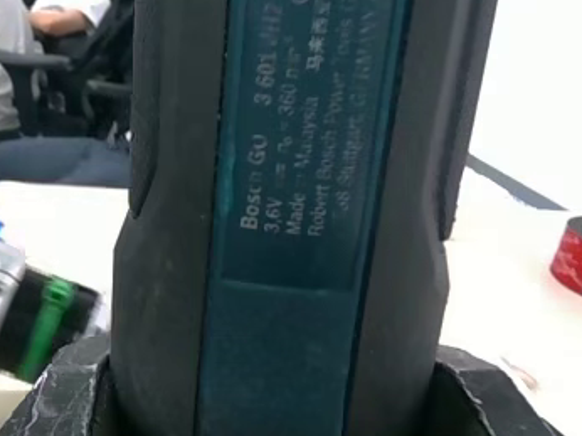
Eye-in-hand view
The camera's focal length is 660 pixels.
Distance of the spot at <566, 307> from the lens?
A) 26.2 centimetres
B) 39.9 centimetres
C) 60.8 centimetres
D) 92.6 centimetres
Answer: C) 60.8 centimetres
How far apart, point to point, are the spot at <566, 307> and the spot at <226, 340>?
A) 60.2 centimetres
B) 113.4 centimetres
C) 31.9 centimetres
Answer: A) 60.2 centimetres
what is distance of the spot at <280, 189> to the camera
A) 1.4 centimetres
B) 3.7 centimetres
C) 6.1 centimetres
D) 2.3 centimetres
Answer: C) 6.1 centimetres
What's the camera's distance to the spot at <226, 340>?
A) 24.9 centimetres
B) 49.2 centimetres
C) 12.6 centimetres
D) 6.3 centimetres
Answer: D) 6.3 centimetres
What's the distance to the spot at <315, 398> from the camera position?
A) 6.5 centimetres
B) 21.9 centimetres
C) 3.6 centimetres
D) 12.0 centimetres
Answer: A) 6.5 centimetres
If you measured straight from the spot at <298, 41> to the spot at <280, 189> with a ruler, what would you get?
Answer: 1.3 centimetres
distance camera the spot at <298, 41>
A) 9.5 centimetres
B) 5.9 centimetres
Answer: B) 5.9 centimetres
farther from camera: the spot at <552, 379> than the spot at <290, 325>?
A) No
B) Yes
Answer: B) Yes
